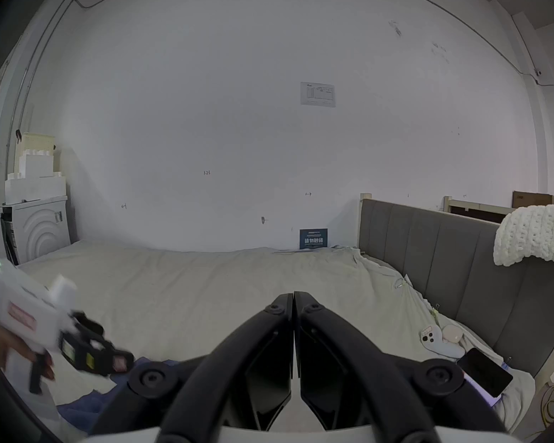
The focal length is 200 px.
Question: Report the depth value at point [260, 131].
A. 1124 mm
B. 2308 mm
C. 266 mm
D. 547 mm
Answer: A.

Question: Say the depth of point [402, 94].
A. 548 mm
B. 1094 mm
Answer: B.

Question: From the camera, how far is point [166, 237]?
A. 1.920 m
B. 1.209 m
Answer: B.

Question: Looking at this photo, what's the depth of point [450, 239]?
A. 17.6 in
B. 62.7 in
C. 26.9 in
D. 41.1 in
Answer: A.

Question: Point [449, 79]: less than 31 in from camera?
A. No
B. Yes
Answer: A.

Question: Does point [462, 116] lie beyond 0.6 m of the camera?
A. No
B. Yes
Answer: B.

